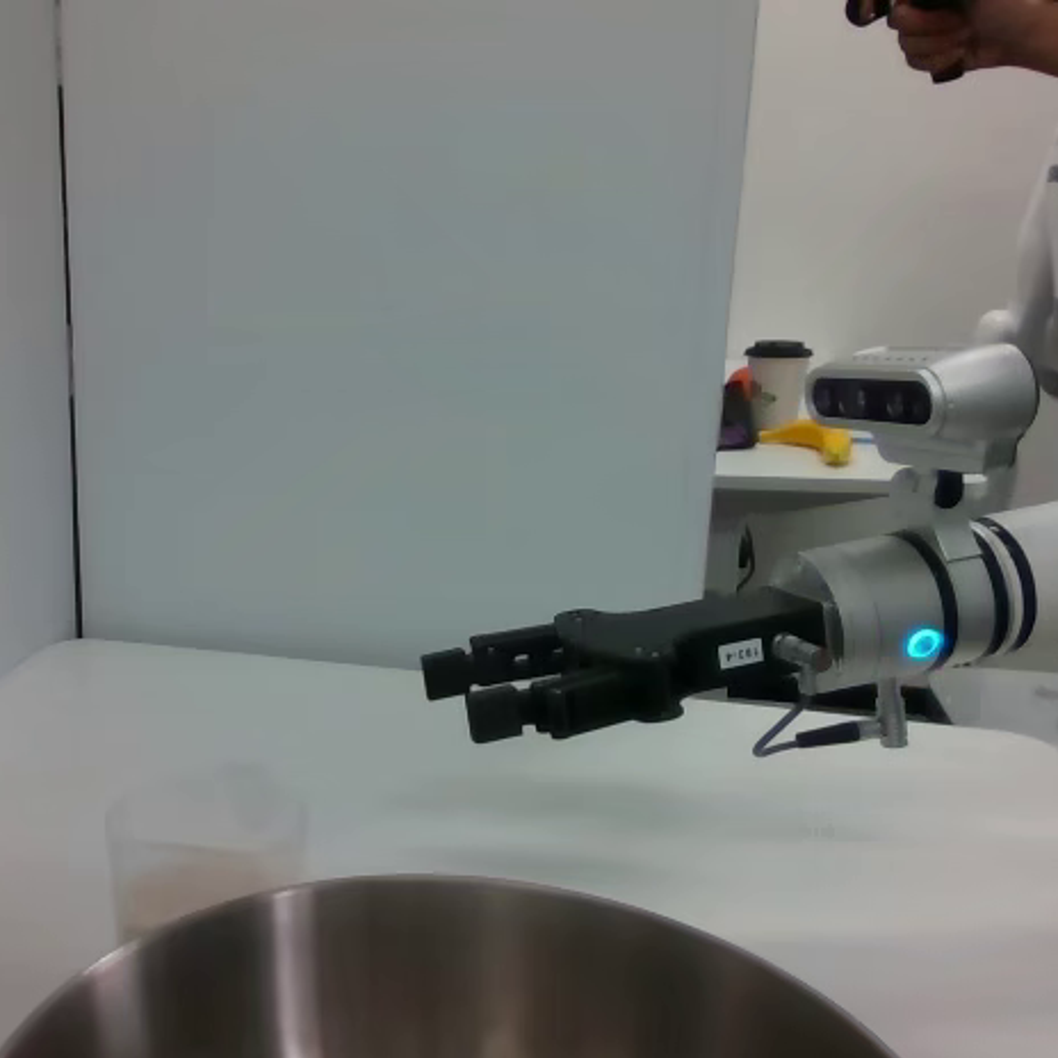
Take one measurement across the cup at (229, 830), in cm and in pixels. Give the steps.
Actual size ≈ 7.6 cm
Opposite edges: (111, 873), (302, 805)
Size in the image = sqrt((302 - 111)^2 + (873 - 805)^2) = 203 px
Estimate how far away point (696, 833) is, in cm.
65.0
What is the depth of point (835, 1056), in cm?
36.5
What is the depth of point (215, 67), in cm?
82.6
